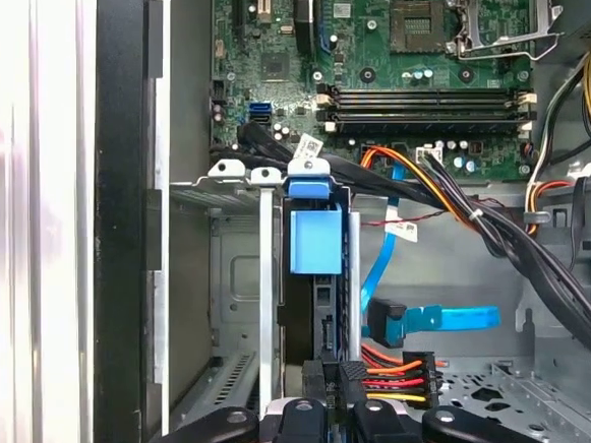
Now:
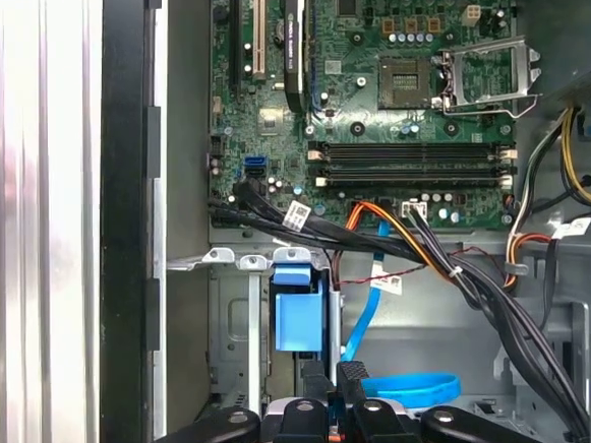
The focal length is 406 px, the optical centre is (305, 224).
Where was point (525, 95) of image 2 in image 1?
[545, 34]
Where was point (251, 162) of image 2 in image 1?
[256, 108]
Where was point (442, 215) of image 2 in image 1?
[458, 164]
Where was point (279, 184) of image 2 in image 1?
[285, 131]
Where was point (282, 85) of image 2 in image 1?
[288, 28]
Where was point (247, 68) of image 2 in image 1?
[252, 9]
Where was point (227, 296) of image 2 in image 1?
[229, 253]
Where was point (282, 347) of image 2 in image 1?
[298, 270]
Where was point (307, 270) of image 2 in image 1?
[326, 184]
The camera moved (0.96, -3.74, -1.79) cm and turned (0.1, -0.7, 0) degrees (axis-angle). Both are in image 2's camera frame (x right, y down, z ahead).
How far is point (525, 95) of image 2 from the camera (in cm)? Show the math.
In image 1: (545, 34)
Lens distortion: small
Corrected for the turn = (545, 34) rotated by (-0.1, 0.7, 0) degrees = (552, 33)
Shift in y = 33 − 95 = -62 px
Pixels from centre = 33 − 224 = -191 px
Depth = (focal length × move down − pixels from centre × move ahead) ÷ shift = (406 × (-3.74) − (-191) × (-1.79)) ÷ (-62) = (-1518.44 − 341.89) ÷ (-62) = -1860.33 ÷ (-62) = 30.0 cm
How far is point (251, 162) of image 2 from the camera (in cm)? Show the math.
In image 1: (256, 108)
Lens distortion: small
Corrected for the turn = (256, 108) rotated by (-0.1, 0.7, 0) degrees = (261, 109)
Shift in y = 109 − 162 = -53 px
Pixels from centre = 109 − 224 = -115 px
Depth = (focal length × move down − pixels from centre × move ahead) ÷ shift = (406 × (-3.74) − (-115) × (-1.79)) ÷ (-53) = (-1518.44 − 205.85) ÷ (-53) = -1724.29 ÷ (-53) = 32.5 cm
